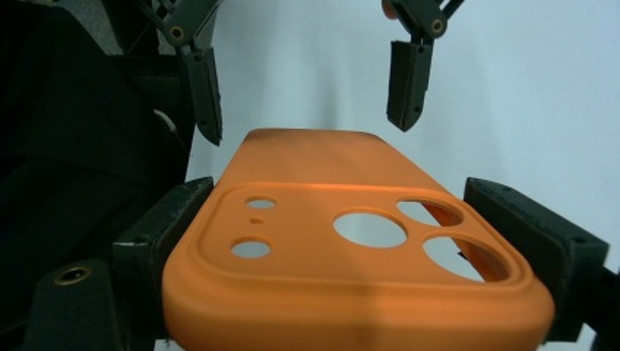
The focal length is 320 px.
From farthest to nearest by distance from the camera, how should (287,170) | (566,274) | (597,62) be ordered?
1. (597,62)
2. (287,170)
3. (566,274)

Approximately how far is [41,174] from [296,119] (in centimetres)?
18.9

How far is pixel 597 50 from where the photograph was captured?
0.32 metres

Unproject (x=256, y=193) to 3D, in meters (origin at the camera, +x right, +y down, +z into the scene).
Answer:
(-0.014, 0.005, 0.085)

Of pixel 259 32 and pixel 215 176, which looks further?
pixel 259 32

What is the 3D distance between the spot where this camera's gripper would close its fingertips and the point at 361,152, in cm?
2.7

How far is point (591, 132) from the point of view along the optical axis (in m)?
0.28

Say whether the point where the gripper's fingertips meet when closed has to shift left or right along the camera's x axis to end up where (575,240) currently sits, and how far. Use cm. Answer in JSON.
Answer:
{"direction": "right", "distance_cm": 4.3}

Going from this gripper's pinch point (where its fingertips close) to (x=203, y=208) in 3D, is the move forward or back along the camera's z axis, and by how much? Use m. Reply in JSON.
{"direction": "back", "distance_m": 0.037}

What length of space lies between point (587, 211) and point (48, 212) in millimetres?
412

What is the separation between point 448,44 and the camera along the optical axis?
0.31m

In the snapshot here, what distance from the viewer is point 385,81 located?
0.931ft

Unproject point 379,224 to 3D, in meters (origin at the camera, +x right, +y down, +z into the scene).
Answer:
(0.052, 0.037, 0.235)

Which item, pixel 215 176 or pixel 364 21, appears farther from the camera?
pixel 364 21

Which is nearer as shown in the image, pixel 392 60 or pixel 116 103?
pixel 392 60

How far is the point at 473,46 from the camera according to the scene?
31.0cm

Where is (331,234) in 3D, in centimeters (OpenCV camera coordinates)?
(0.5, 1.3, 6.8)

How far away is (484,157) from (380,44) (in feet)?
0.45

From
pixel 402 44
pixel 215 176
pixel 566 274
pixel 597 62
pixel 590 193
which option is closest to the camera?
pixel 566 274

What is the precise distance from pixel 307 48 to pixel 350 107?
2.77 inches

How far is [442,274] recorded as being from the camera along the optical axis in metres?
0.06

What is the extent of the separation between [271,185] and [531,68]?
33.3 centimetres

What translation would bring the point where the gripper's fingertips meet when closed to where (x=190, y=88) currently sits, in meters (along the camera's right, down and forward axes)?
(-0.059, -0.043, 0.020)

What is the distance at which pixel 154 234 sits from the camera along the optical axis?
0.06 meters

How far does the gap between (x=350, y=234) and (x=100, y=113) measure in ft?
0.75

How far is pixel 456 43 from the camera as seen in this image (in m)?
0.31

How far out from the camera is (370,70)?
0.29 m
